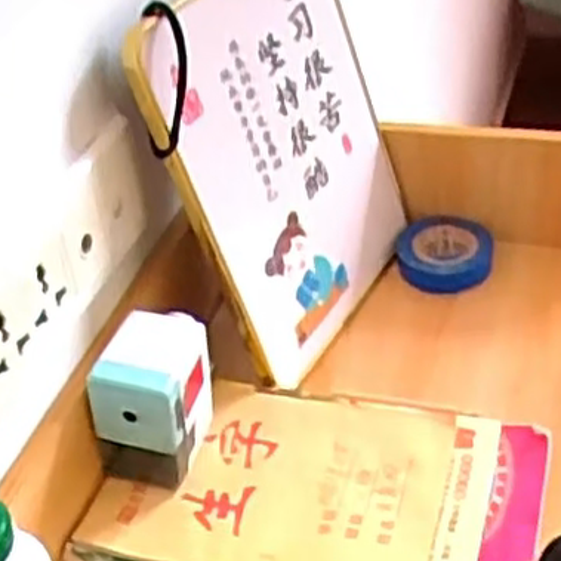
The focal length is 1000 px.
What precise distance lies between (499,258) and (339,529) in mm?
266

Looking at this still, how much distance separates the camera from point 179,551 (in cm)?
52.0

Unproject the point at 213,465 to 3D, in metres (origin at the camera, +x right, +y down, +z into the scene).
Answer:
(-0.038, 0.105, 0.568)

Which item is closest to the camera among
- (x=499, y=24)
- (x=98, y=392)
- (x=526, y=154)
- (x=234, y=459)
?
(x=98, y=392)

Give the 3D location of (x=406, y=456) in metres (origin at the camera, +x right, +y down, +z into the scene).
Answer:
(0.070, 0.098, 0.556)

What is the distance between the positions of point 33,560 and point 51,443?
0.092 meters

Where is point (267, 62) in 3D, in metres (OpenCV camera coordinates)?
(-0.008, -0.129, 0.594)

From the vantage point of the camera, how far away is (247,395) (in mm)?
604

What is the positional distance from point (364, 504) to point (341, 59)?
0.947ft

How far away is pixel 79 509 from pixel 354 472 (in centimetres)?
14.9

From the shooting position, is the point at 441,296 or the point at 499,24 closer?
the point at 441,296

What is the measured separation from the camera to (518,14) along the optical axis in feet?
8.873

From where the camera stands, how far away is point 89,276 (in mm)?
532

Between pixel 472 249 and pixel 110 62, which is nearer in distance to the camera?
pixel 110 62

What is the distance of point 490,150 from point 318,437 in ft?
0.784

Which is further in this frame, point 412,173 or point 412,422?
point 412,173

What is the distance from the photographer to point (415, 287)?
0.695 metres

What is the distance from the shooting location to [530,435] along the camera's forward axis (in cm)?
56.2

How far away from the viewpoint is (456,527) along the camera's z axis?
1.705 ft

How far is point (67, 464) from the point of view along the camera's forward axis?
511mm

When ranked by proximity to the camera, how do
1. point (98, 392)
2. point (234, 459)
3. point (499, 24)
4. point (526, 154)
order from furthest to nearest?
point (499, 24)
point (526, 154)
point (234, 459)
point (98, 392)

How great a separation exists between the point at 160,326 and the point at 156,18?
16.2 cm

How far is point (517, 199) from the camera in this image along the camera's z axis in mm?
696
